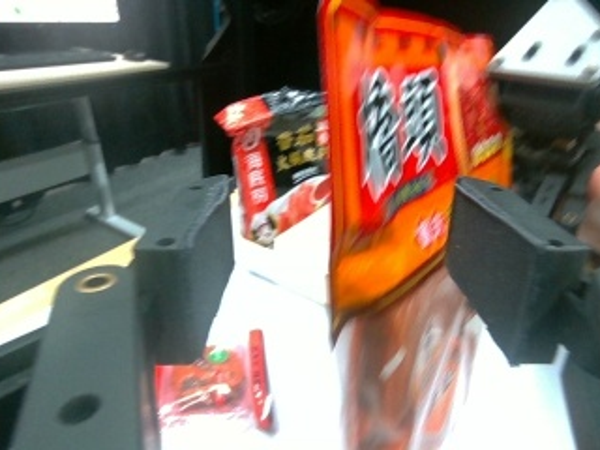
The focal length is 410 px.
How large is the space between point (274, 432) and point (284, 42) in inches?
55.30

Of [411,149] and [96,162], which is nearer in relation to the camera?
[411,149]

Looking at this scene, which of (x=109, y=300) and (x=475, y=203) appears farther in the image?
(x=475, y=203)

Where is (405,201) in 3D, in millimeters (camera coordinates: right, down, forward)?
(35, -8, 132)

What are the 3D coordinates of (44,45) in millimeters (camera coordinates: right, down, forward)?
(-1051, -737, 1707)

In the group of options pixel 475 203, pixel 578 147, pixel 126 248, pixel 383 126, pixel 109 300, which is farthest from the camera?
pixel 126 248

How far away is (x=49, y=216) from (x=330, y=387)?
202.7 centimetres

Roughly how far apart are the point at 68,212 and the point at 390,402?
7.172 ft

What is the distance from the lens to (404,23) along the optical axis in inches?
5.08

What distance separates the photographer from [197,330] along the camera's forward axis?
0.081 m

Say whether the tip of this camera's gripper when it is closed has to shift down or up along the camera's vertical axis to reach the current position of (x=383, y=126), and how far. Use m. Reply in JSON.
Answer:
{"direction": "up", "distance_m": 0.024}

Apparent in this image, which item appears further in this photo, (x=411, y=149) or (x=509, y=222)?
(x=411, y=149)

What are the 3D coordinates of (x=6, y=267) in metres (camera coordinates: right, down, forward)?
(-1.135, 0.164, 1.613)

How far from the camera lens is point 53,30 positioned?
1.724 metres

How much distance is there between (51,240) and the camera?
1788 millimetres

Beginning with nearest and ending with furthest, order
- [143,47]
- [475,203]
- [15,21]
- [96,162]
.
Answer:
[475,203] < [15,21] < [96,162] < [143,47]

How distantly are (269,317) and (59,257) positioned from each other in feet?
5.114

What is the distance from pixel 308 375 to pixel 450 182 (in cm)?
26.6

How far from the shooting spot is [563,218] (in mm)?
215

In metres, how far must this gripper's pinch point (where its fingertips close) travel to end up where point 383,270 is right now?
0.031

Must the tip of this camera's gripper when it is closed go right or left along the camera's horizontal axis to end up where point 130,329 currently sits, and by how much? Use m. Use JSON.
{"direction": "left", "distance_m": 0.035}

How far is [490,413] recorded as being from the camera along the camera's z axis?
33.6cm

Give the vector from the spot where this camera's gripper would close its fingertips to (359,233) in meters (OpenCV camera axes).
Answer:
(0.007, 0.007, 0.004)

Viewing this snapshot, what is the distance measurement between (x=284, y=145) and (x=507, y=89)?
0.279 metres

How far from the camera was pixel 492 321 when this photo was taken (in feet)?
0.286

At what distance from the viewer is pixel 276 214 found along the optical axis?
1.581 ft

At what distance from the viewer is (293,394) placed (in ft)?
1.156
